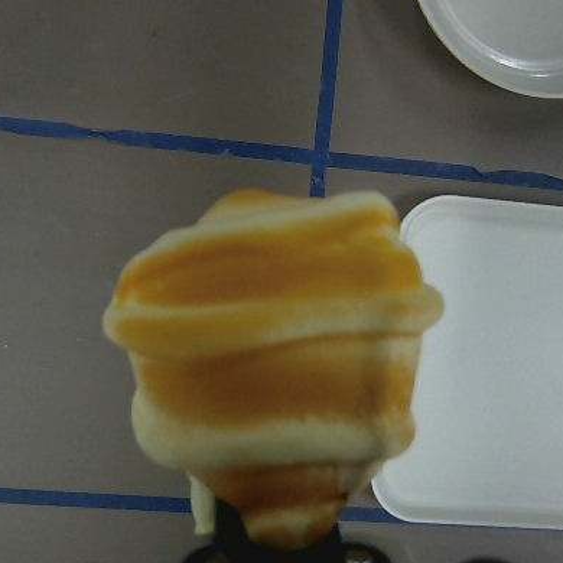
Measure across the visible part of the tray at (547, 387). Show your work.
Physical span ≈ 22.3 cm
Edge pixels: (523, 525), (538, 205)
Apparent span = √((538 − 523)² + (525 − 205)²) = 320 px
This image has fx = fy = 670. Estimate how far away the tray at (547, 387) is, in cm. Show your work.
Depth = focal length × physical span / apparent span = 670 × 22.3 / 320 = 46.7 cm
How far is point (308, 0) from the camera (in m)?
0.430
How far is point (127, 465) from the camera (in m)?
0.445
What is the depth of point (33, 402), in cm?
43.6
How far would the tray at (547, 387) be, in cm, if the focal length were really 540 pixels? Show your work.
Depth = focal length × physical span / apparent span = 540 × 22.3 / 320 = 37.6 cm
